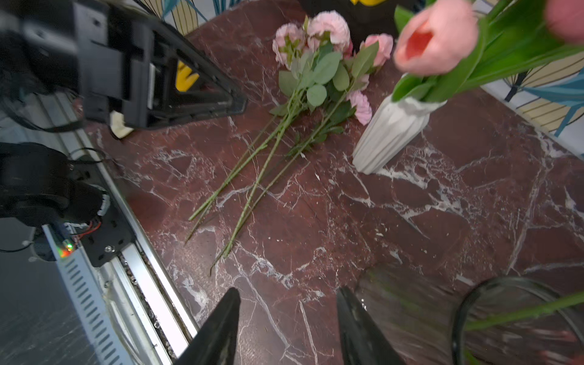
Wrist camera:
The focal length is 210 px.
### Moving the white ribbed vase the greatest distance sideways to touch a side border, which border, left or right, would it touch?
left

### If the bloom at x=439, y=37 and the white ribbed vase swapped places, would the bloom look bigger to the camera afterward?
no

